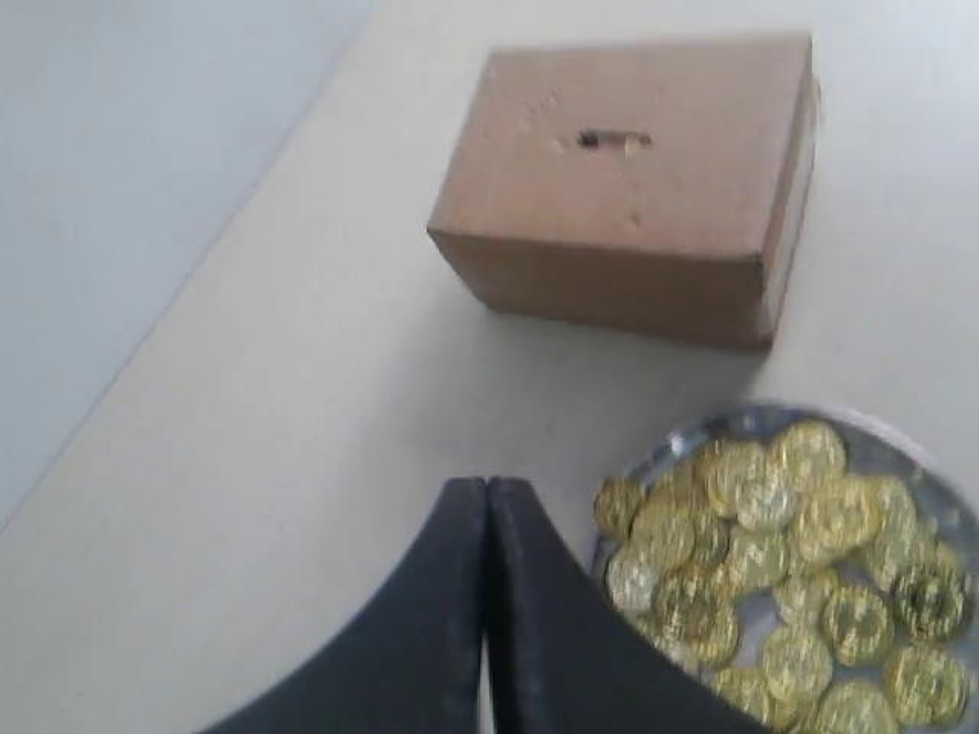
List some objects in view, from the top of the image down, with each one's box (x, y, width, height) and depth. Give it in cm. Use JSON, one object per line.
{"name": "brown cardboard box", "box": [428, 34, 387, 313], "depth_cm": 39.9}
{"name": "round metal tray", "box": [592, 402, 387, 332], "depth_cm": 39.7}
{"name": "gold coin", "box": [769, 421, 77, 71], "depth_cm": 40.8}
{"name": "gold coin", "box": [699, 442, 66, 76], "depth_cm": 42.0}
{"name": "gold coin", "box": [734, 460, 64, 71], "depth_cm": 40.7}
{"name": "gold coin", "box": [594, 479, 50, 62], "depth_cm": 42.8}
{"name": "gold coin", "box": [632, 502, 62, 70], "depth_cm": 41.5}
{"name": "gold coin", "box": [690, 509, 40, 60], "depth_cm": 41.1}
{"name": "gold coin", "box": [725, 526, 64, 69], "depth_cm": 40.0}
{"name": "gold coin", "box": [606, 544, 53, 69], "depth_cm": 41.5}
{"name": "gold coin", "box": [892, 564, 78, 78], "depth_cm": 36.4}
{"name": "gold coin", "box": [652, 566, 72, 76], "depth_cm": 40.2}
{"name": "gold coin", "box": [772, 569, 68, 58], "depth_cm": 38.8}
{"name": "gold coin", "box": [821, 584, 74, 83], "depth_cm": 37.3}
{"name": "gold coin", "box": [690, 601, 50, 67], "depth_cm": 39.1}
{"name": "gold coin", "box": [760, 627, 74, 75], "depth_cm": 37.6}
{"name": "gold coin", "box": [884, 647, 84, 79], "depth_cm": 35.2}

